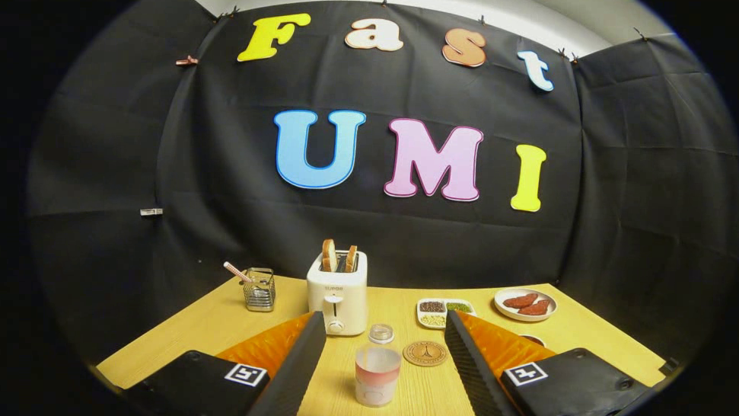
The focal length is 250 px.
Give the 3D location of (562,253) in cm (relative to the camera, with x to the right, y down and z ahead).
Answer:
(90.7, 24.5, 90.6)

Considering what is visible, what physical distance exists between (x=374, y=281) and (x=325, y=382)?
52.8 cm

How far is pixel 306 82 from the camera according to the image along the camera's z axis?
777 millimetres

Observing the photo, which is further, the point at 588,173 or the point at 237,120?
the point at 588,173

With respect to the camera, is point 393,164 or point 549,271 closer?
point 393,164

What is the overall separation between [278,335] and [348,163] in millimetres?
729

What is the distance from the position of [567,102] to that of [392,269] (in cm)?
126.9

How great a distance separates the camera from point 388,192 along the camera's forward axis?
31.89 inches

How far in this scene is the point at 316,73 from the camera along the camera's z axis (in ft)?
2.55

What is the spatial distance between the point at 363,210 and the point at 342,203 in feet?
0.23

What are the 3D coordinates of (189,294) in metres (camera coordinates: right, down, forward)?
(-0.757, 0.396, 0.768)

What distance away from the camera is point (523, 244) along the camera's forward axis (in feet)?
2.87

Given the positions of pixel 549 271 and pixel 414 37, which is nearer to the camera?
pixel 414 37

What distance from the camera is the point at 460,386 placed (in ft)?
0.95

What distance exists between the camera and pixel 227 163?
75.7cm

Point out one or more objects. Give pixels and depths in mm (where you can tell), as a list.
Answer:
- small clear cup (381, 333)
- round brown coaster (425, 353): 395 mm
- white toaster (338, 292): 432 mm
- wire holder (259, 289)
- short translucent bottle (377, 376): 229 mm

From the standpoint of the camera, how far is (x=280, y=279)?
74.2 cm

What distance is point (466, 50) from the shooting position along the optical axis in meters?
0.81
